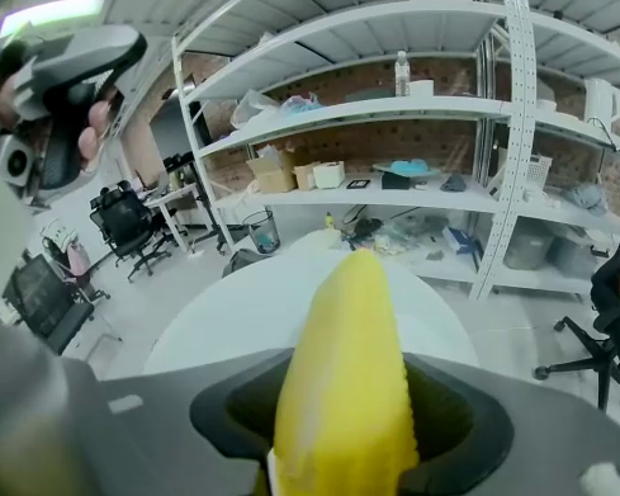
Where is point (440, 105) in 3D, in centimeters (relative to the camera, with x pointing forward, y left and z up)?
(52.2, -45.8, 55.0)

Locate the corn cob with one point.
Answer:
(346,421)

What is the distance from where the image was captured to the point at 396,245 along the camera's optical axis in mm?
1072

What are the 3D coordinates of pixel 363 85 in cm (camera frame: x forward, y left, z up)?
(107.8, -31.4, 113.5)

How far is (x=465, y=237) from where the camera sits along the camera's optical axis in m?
0.941

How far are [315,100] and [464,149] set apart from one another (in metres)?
1.056

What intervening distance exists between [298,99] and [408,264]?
1031 mm

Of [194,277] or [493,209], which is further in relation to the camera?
[194,277]

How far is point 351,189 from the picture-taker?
97.5 cm

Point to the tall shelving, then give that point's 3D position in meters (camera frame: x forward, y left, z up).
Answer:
[487, 102], at (0.413, -0.603, 0.555)

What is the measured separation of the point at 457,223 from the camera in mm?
1136

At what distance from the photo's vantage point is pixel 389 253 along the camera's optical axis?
1.058 meters

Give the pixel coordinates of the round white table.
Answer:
(208, 319)

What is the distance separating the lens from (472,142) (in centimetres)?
89.0

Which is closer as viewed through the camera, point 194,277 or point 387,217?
point 387,217

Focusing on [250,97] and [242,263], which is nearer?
[250,97]

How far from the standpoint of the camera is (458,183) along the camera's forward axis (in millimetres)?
707

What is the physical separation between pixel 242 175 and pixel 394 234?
5.824 feet

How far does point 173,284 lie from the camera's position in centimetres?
181.1

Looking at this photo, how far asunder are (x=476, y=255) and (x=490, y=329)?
50.3 cm
